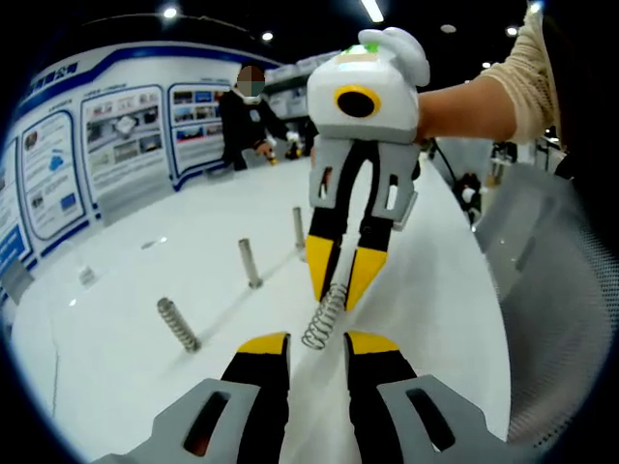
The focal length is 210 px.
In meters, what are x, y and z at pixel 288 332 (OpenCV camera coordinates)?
(-0.021, 0.083, 0.165)

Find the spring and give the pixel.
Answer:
[324, 314]

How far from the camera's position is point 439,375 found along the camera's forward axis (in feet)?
0.346

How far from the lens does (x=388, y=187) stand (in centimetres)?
13.3

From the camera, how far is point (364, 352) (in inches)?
3.12

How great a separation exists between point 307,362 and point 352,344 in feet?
0.235

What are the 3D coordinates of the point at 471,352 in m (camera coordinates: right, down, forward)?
(0.134, 0.097, 0.113)

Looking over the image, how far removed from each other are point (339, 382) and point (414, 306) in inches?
4.03

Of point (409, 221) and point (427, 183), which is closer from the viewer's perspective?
point (409, 221)

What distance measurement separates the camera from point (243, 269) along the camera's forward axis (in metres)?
0.254

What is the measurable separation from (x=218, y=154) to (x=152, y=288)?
7.949ft

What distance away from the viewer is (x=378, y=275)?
222mm

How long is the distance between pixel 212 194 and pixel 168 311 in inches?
26.15

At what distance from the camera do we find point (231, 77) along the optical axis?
1965mm

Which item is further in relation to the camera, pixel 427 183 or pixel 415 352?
pixel 427 183

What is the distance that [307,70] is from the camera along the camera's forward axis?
1.955 metres

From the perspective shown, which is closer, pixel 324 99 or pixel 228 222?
pixel 324 99

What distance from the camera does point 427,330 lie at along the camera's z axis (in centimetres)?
14.6
